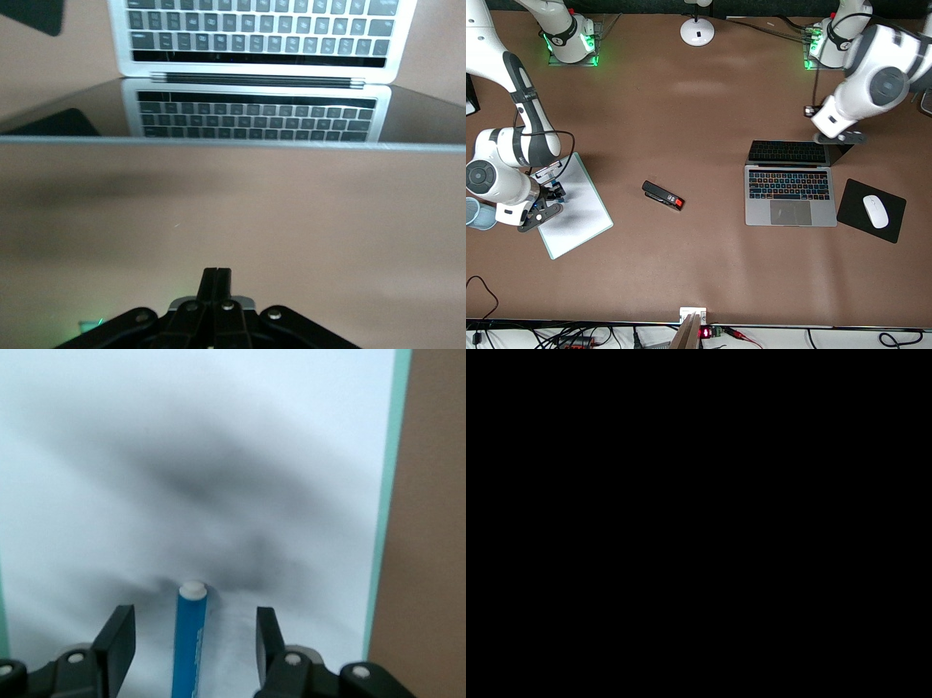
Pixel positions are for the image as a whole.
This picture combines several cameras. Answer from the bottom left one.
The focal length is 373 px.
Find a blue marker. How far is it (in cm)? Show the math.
Position in the image: (188, 645)
Edges: (174, 650), (201, 652)
Size in pixels = √((201 − 174)² + (652 − 650)²) = 27 px
True size ≈ 1.5 cm
Distance from the camera = focal length × true size / size in pixels = 373 × 1.5 / 27 = 20.7 cm
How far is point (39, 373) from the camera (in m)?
0.189
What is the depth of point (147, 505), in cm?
20.1
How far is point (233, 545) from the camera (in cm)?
20.5
